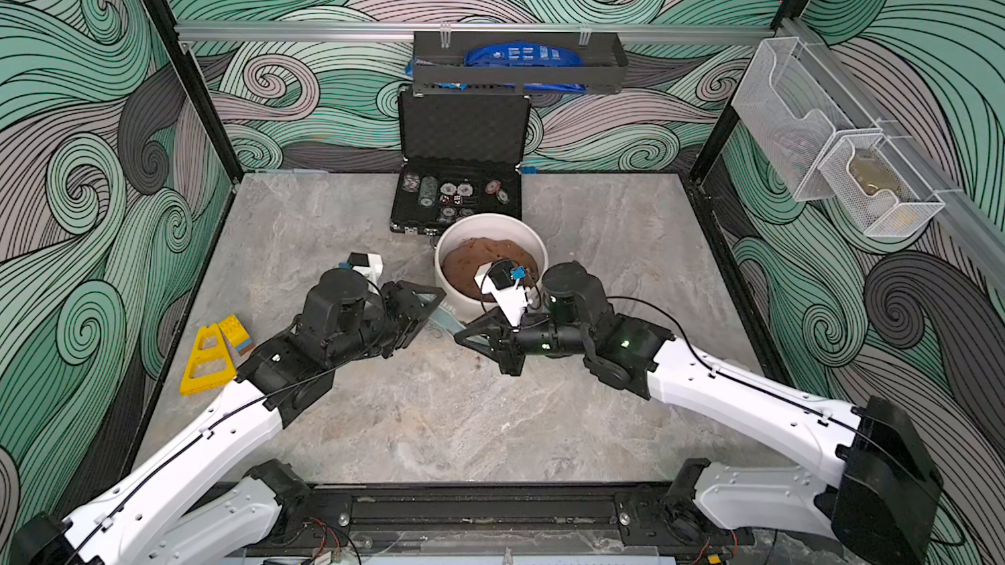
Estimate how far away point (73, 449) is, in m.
0.732
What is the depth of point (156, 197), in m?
0.946
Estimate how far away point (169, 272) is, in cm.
98.5
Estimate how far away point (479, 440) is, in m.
0.827
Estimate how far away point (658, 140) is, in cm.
120.9
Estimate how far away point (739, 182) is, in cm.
112.2
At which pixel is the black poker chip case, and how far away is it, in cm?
(477, 141), 115.2 cm
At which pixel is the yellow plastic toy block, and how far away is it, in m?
(214, 343), 0.932 m
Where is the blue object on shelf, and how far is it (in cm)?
(482, 57), 94.7 cm
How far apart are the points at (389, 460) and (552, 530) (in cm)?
27.3
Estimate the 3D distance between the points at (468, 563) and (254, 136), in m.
0.985
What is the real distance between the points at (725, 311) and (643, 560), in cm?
49.6
